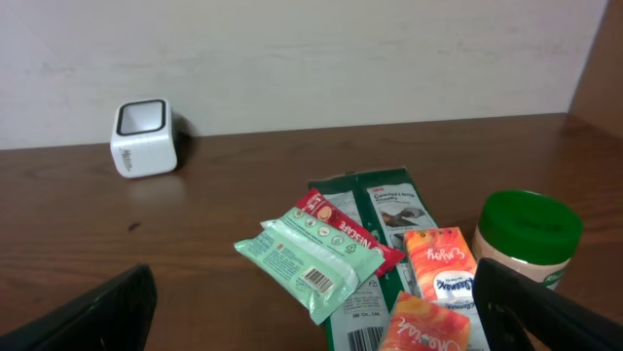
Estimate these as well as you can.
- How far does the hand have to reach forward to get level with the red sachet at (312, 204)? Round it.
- 26cm.
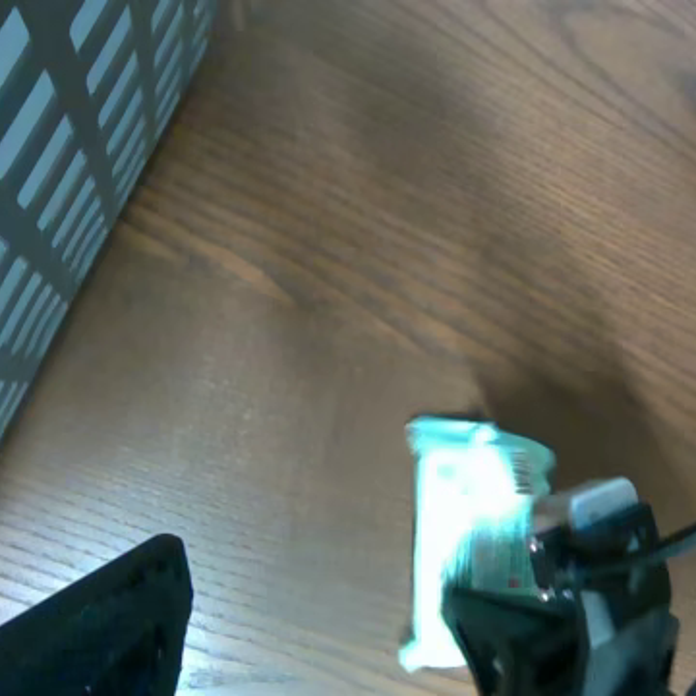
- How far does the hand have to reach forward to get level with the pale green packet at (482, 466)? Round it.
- 21cm.
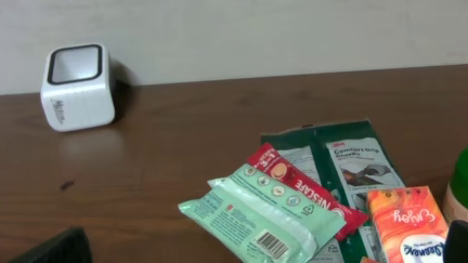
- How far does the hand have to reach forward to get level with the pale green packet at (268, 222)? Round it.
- 16cm.
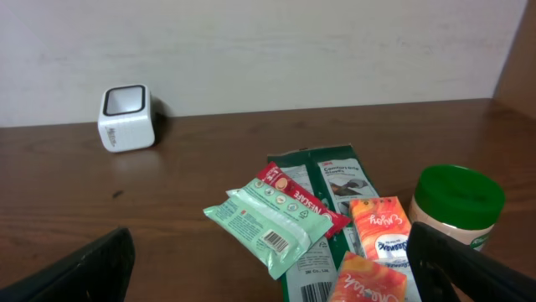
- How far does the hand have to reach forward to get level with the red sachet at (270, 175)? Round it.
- 26cm.
